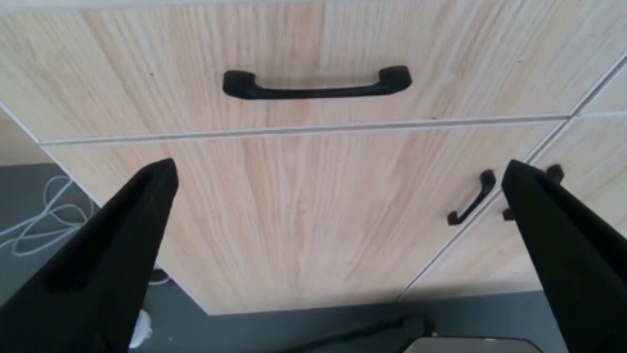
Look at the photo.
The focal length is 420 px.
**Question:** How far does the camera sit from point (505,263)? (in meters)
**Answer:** 0.730 meters

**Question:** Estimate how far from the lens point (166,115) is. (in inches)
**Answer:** 11.7 inches

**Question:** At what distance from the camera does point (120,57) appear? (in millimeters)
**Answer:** 248 millimeters

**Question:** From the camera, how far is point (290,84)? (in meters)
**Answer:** 0.283 meters

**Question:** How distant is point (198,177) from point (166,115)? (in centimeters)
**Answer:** 8.9 centimeters

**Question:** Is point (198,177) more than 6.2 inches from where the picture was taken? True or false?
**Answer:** True

